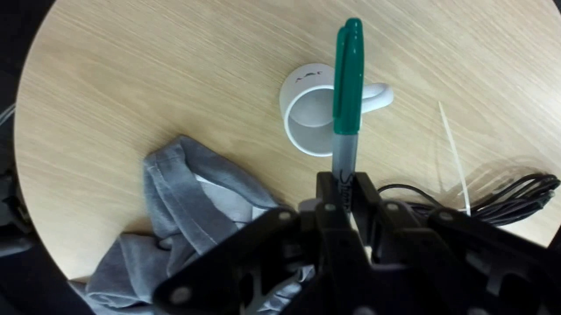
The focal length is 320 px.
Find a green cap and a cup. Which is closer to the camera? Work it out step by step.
Green cap: at (349, 56), depth ≈ 14.8 cm
Cup: at (307, 89), depth ≈ 35.8 cm
Depths: 14.8 < 35.8
Closer to the camera: green cap
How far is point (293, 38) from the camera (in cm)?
42.8
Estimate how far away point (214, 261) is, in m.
0.096
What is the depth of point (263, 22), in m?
0.420
